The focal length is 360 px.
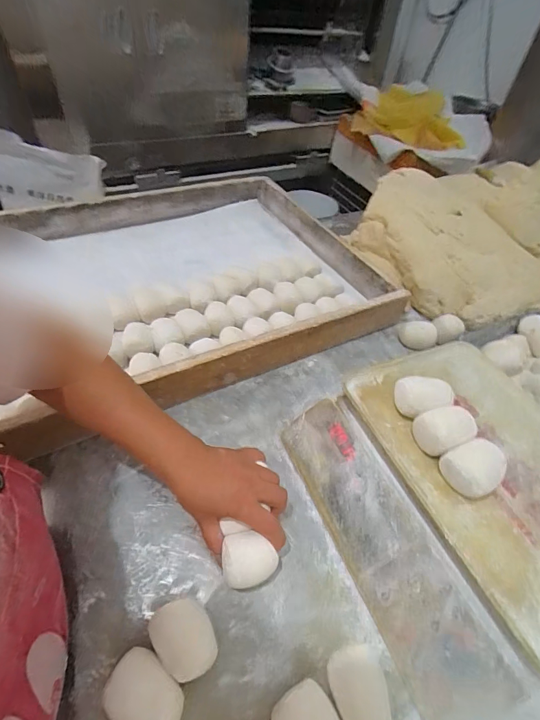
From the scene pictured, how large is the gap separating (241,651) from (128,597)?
0.414 feet

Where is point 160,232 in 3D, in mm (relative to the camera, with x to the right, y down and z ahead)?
(-261, -303, 865)

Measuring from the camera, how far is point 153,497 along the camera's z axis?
448mm

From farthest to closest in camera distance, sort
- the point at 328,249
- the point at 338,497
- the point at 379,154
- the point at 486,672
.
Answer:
1. the point at 379,154
2. the point at 328,249
3. the point at 338,497
4. the point at 486,672

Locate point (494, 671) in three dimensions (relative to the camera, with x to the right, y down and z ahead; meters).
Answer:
(0.194, 0.269, 0.314)

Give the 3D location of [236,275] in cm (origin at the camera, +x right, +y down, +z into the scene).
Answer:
(-6.5, -16.6, 71.1)

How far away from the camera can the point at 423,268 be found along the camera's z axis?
0.708 metres

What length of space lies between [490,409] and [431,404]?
113mm

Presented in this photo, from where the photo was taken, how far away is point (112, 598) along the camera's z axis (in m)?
0.374

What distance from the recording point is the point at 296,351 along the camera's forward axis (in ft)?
1.970

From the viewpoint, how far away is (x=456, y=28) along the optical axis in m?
1.711

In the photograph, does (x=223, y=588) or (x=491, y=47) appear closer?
(x=223, y=588)

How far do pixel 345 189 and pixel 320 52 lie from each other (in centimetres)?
56.3

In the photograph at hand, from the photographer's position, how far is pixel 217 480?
38.2cm

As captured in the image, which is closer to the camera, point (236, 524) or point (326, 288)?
point (236, 524)

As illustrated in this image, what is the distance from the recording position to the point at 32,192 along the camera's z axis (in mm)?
1226

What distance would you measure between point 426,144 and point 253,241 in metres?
1.203

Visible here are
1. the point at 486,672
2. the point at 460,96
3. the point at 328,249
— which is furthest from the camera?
the point at 460,96

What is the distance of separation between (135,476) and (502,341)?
637mm

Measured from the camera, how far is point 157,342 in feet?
1.847

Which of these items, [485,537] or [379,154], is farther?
[379,154]

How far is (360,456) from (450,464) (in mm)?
100

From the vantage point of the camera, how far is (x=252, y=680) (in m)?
0.342
